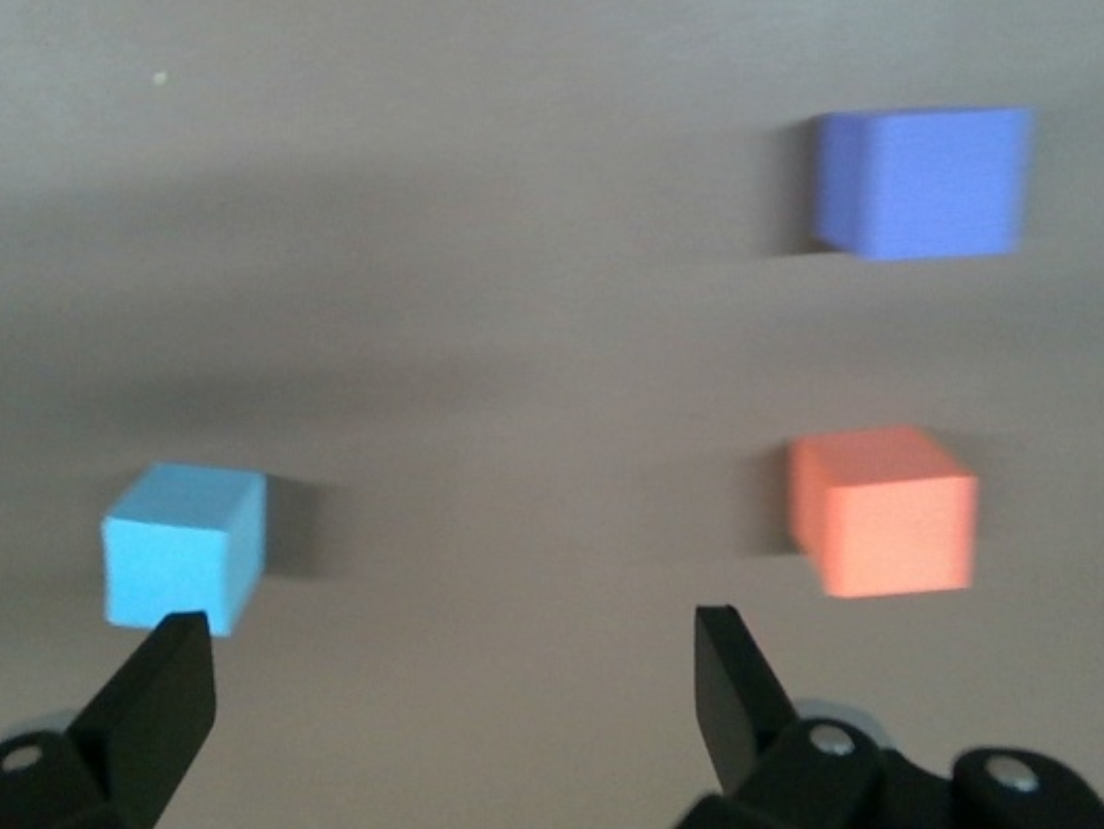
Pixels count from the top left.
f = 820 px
**Question:** Let me know the length of the purple block seen at column 921, row 180. (Unit: meters) A rough figure will do. Format: JSON
**Answer:** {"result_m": 0.09}

**Question:** is the purple block seen at column 921, row 180 over 0.028 m wide
Format: JSON
**Answer:** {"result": true}

**Question:** Which sits further from the lens, the blue block seen at column 182, row 548 or the purple block seen at column 921, row 180? Format: JSON
**Answer:** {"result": "blue block"}

**Question:** In three-dimensional space, how far apart are the blue block seen at column 182, row 548 and the purple block seen at column 921, row 180 (meters)? A rough figure will do. Format: JSON
**Answer:** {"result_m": 0.37}

